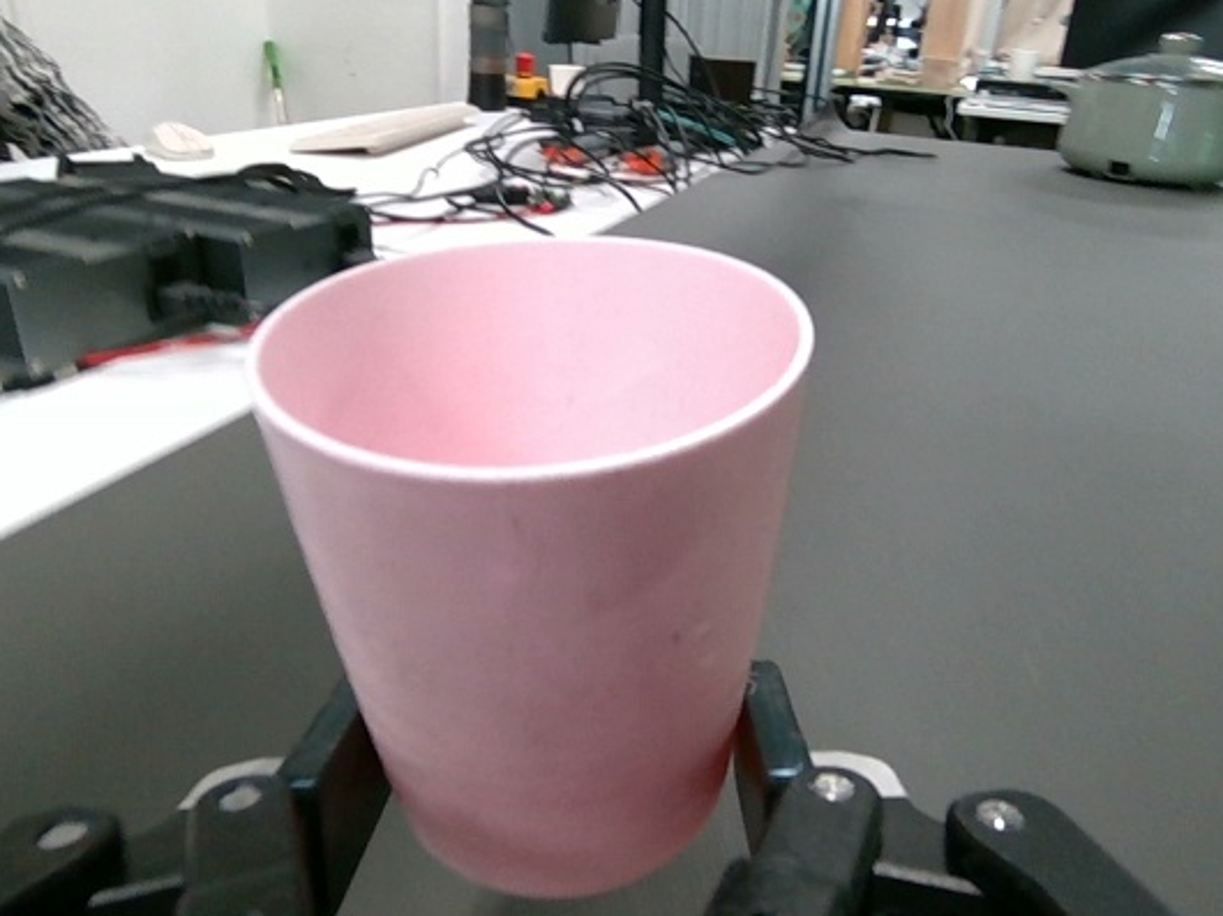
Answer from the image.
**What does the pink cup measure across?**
approximately 5.9 cm

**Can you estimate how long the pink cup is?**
approximately 9.8 cm

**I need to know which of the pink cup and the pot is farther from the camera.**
the pot

